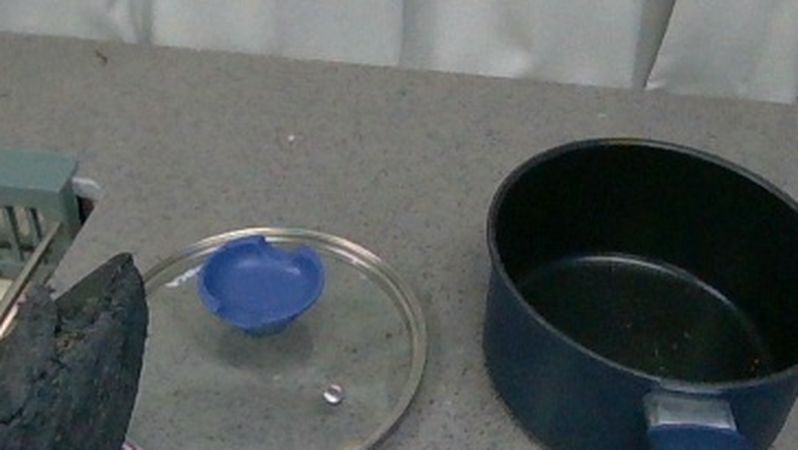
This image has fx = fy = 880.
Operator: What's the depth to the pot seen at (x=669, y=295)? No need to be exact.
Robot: 503 millimeters
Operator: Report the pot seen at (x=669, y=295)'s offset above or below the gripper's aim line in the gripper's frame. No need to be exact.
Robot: 268 millimeters down
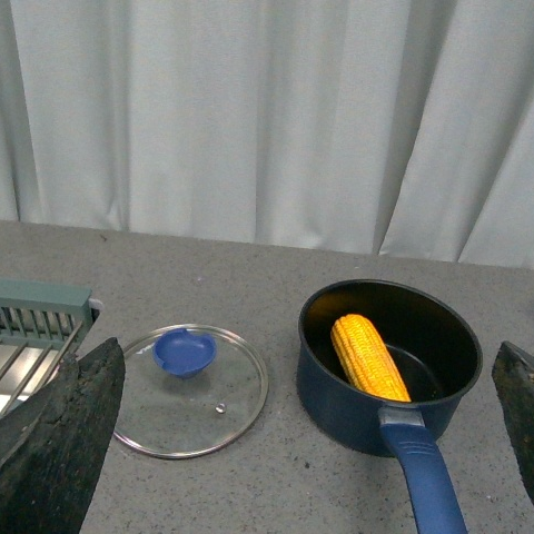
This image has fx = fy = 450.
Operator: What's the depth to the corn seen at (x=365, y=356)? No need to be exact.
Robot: 427 millimeters
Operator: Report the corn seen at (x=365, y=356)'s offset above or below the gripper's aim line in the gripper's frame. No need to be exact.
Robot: 215 millimeters down
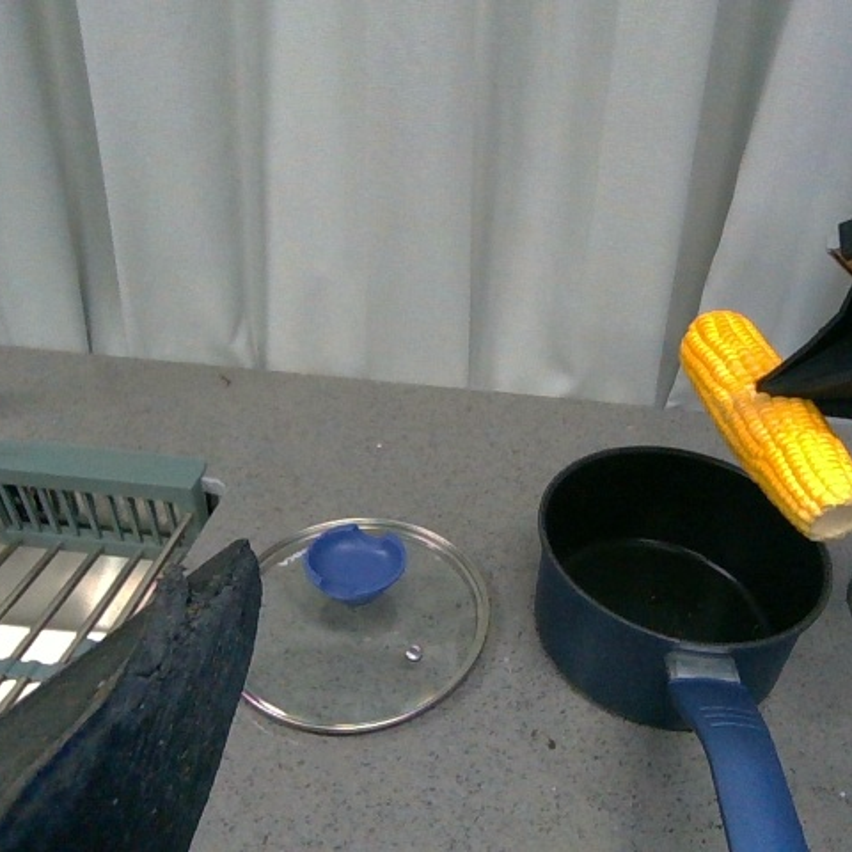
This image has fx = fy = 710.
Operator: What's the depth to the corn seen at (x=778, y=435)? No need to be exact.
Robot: 339 millimeters
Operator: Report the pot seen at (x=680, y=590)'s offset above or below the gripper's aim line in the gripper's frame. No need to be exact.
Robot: 269 millimeters down
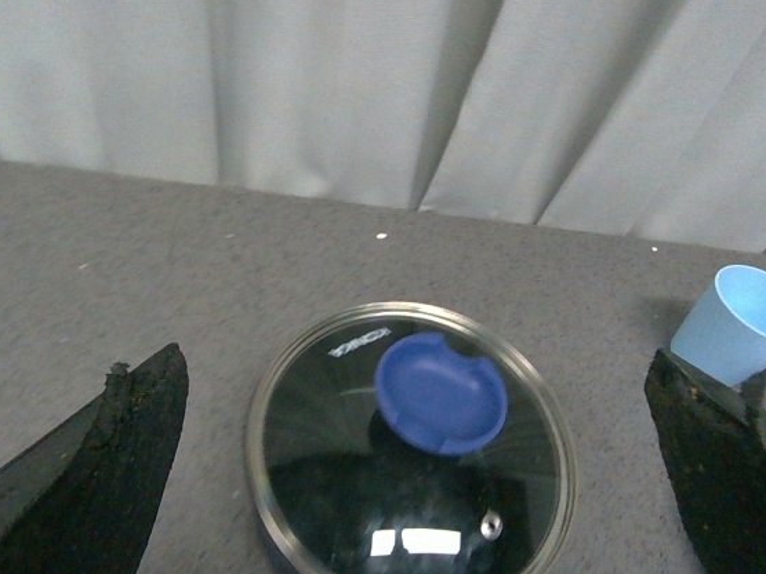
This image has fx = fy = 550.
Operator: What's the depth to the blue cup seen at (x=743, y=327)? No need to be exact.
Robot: 381 millimeters
